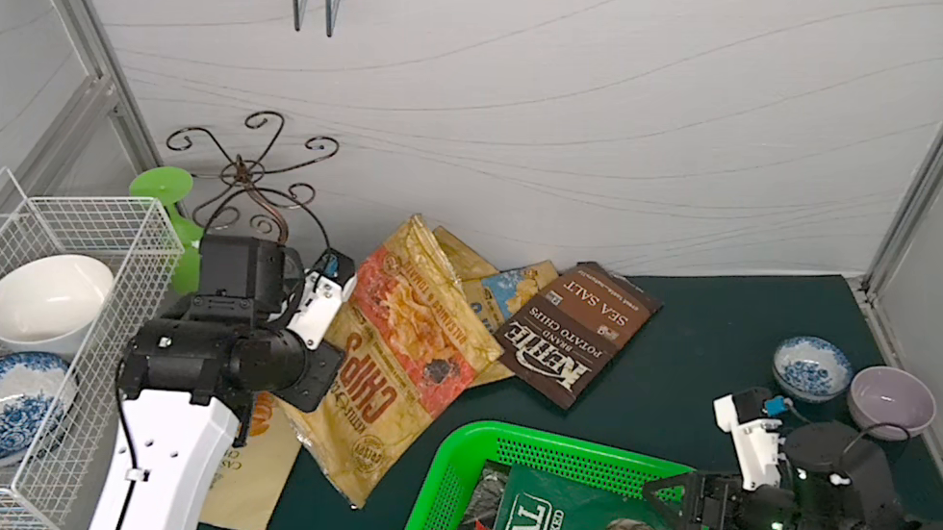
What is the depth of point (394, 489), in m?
0.851
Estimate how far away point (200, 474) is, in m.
0.471
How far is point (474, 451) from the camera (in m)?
0.937
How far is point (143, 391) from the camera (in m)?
0.470
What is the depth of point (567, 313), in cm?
117.3
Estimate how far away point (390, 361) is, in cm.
85.2
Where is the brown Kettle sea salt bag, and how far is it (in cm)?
(567, 334), 113.9 cm
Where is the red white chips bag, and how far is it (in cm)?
(246, 476), 98.4 cm
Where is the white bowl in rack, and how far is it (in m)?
(48, 303), 0.725 m
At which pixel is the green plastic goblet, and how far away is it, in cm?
(165, 186), 88.2 cm
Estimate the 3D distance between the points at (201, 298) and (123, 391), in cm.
10.0
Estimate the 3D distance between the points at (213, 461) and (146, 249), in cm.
36.9
